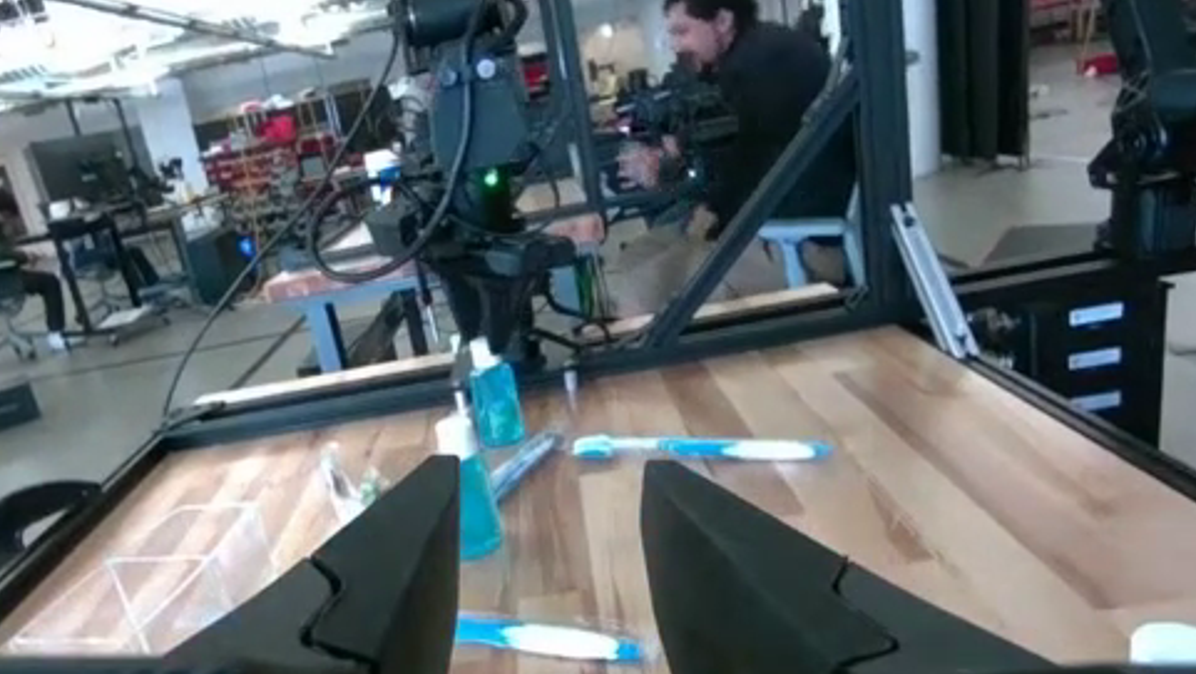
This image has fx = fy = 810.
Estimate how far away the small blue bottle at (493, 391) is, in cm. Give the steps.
Physical size: about 8.9 cm
Edges: (484, 340), (503, 445)
Apparent size = sqrt((503 - 484)^2 + (445 - 340)^2) = 107 px
Distance from the camera = focal length * physical size / apparent size = 810 * 8.9 / 107 = 67.4 cm
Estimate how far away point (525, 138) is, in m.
0.531
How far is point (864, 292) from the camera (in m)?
0.753
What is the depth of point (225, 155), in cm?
492.0
